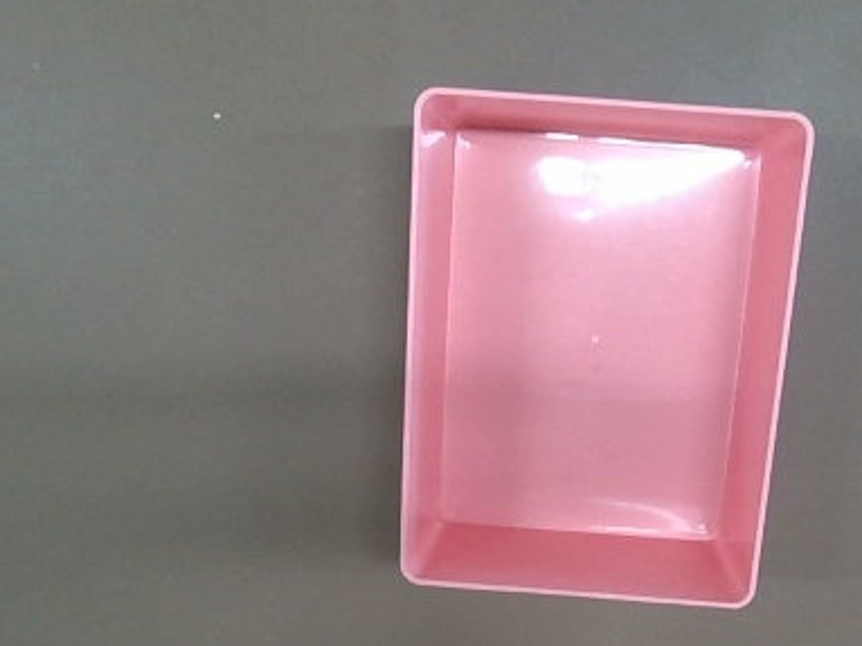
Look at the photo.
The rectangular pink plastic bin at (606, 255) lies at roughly 25.1 inches from the camera.
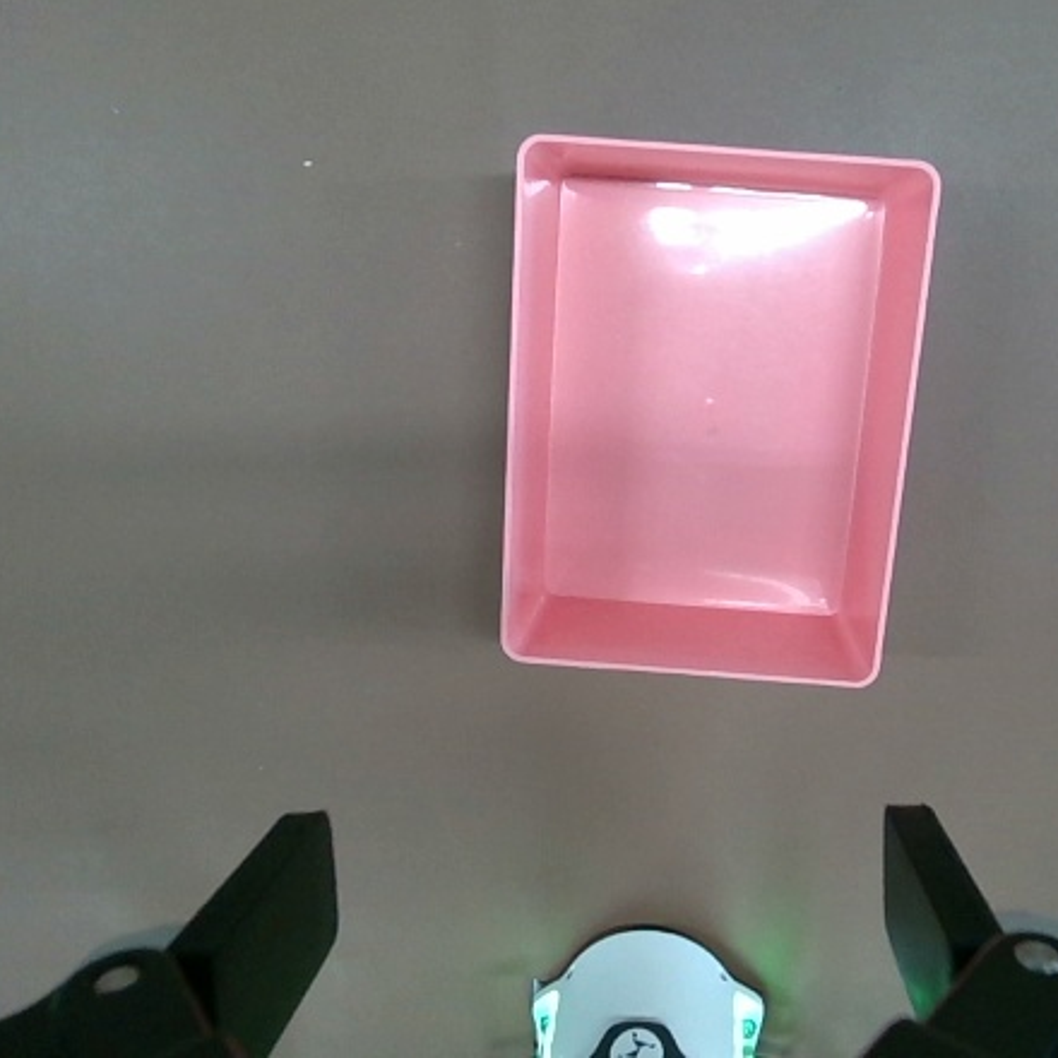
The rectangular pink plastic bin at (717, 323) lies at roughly 25.3 inches from the camera.
